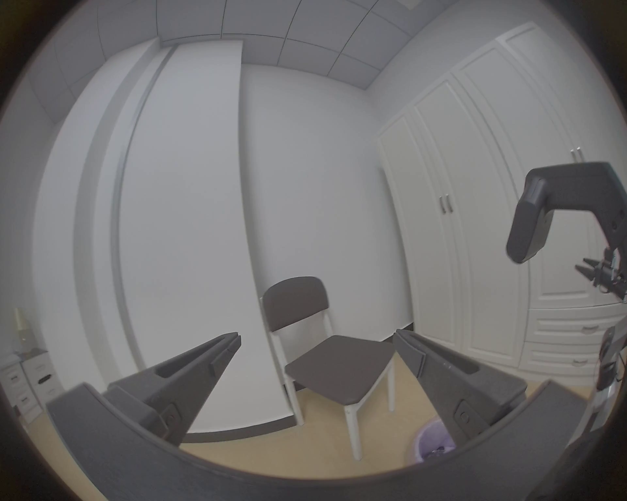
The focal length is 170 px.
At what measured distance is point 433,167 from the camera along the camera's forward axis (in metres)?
0.804

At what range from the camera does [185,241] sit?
0.605 meters

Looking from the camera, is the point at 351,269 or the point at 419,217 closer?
the point at 419,217

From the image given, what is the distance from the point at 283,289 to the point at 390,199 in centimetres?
125.0

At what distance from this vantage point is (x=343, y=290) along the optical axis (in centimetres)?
116.3

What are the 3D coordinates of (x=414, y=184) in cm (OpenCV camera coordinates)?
(66.8, -43.3, 95.8)

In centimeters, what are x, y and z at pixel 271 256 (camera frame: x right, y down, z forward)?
(-25.1, 3.2, 101.0)

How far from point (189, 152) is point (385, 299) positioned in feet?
5.311

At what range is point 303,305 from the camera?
2.622 feet

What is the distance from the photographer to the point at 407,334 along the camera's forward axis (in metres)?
0.080

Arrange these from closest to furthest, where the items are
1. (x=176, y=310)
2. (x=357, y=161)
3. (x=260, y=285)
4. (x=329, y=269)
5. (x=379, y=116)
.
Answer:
(x=176, y=310) → (x=260, y=285) → (x=329, y=269) → (x=357, y=161) → (x=379, y=116)

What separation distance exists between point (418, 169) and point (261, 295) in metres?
1.253

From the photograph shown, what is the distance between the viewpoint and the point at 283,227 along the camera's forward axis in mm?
1054

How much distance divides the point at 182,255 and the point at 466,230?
1386 millimetres

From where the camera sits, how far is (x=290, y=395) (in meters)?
0.657

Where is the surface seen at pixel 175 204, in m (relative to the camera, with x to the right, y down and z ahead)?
(-0.596, -0.204, 0.597)

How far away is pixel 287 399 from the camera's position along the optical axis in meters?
0.687

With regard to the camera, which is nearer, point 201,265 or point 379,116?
point 201,265

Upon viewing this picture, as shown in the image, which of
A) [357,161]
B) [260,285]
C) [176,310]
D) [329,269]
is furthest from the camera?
[357,161]

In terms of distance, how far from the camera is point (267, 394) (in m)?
0.645

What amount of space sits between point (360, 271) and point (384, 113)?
176.0 cm

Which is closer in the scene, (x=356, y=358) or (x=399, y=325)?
(x=356, y=358)

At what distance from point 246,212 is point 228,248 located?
38.2 centimetres
